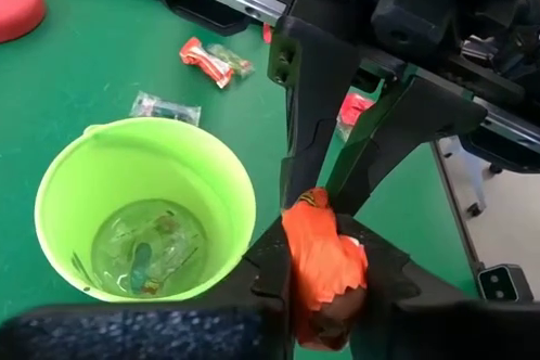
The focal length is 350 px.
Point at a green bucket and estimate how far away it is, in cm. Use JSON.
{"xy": [142, 158], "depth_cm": 31.1}
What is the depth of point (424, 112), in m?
0.116
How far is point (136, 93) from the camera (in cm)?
42.8
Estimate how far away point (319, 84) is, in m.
0.117
